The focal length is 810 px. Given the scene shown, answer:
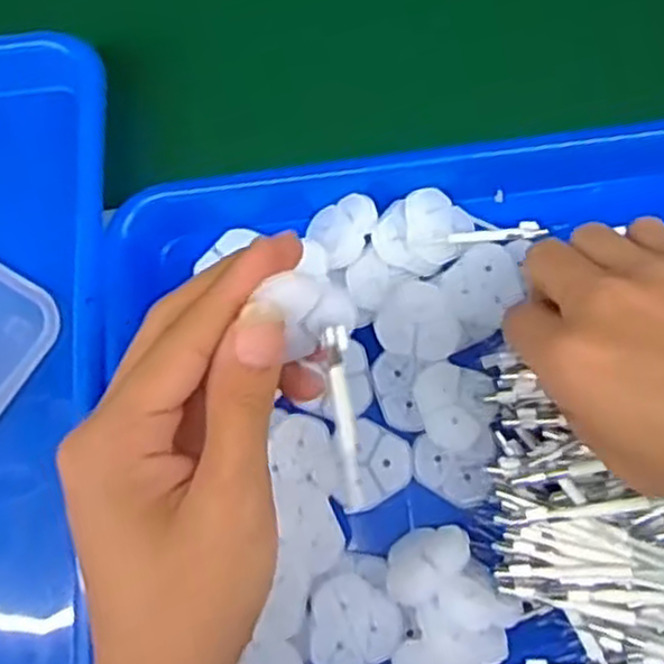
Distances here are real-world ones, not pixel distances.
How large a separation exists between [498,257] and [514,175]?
49 mm

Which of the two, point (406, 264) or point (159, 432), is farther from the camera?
point (406, 264)

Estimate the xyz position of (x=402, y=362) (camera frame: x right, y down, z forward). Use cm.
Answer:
(3.2, 1.3, 36.9)

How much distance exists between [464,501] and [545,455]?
47 millimetres

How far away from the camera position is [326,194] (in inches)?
15.56

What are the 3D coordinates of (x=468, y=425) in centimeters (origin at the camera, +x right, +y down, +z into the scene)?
(5.9, 3.9, 34.7)

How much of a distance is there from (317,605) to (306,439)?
0.214ft

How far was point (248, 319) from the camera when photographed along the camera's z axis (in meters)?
0.263

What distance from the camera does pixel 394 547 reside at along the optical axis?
354 mm

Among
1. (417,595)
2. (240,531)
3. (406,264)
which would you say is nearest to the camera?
(240,531)

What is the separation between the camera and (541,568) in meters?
0.320

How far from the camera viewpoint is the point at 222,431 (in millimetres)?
261

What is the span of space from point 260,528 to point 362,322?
127mm

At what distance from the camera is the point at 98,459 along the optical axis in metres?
0.254

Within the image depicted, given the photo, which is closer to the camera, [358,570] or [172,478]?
[172,478]

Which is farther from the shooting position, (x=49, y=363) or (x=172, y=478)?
(x=49, y=363)

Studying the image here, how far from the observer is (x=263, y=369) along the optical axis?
26.6 centimetres

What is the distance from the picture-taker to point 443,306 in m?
0.354

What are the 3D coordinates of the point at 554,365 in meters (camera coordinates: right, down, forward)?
(0.075, 0.011, 0.267)

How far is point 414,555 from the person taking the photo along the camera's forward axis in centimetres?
33.8

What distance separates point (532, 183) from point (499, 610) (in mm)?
190

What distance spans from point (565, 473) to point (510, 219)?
12.6 cm

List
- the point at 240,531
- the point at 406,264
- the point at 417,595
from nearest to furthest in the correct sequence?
the point at 240,531, the point at 417,595, the point at 406,264
